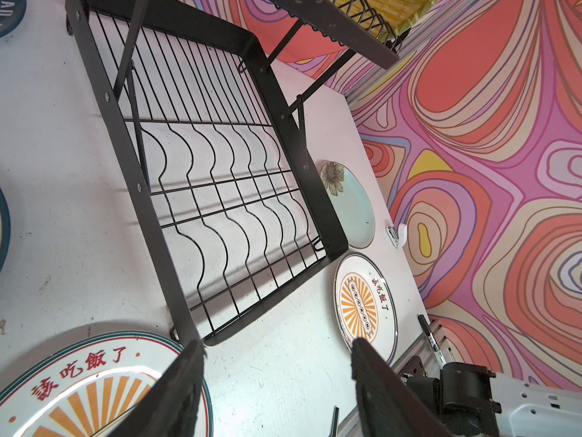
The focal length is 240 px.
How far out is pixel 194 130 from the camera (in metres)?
0.335

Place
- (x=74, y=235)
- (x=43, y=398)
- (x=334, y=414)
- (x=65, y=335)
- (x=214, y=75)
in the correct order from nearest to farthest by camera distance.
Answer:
1. (x=43, y=398)
2. (x=65, y=335)
3. (x=74, y=235)
4. (x=334, y=414)
5. (x=214, y=75)

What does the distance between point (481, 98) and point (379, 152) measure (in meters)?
0.278

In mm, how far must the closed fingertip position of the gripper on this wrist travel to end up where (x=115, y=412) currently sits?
211

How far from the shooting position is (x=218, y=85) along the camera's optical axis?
0.403 metres

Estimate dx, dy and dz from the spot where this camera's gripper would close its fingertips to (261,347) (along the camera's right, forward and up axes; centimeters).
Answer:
(-3.4, 22.8, -10.9)

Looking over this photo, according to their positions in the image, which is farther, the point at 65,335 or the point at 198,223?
the point at 198,223

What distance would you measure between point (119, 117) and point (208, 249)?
160mm

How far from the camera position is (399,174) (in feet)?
2.609

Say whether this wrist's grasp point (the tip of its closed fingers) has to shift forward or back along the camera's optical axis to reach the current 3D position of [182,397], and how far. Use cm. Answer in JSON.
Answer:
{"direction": "back", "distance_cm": 2.1}

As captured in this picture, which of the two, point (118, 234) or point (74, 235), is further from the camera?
point (118, 234)

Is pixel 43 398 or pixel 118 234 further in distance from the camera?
pixel 118 234

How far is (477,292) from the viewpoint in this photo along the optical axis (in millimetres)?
669

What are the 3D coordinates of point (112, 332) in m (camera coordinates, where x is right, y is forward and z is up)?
(-0.159, 0.210, -0.095)

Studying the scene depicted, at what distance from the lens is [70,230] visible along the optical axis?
22.3 cm

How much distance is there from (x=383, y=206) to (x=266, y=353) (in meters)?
0.557

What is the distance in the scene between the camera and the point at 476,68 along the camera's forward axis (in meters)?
0.654

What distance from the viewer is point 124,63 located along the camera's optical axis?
20.6 cm

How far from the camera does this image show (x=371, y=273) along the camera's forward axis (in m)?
0.544

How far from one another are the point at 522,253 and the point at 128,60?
2.695 ft

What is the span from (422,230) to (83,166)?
80.0cm

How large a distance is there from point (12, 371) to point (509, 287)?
2.848 feet

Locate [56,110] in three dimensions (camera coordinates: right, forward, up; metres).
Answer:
(-0.251, 0.246, 0.108)

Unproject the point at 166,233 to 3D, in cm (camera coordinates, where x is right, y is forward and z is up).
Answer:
(-14.6, 27.7, -1.6)

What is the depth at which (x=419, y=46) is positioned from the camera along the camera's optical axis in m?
0.743

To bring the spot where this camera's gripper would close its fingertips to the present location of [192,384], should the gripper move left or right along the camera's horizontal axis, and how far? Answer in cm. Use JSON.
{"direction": "left", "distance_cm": 2.8}

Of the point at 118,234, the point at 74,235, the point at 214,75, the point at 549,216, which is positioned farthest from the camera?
the point at 549,216
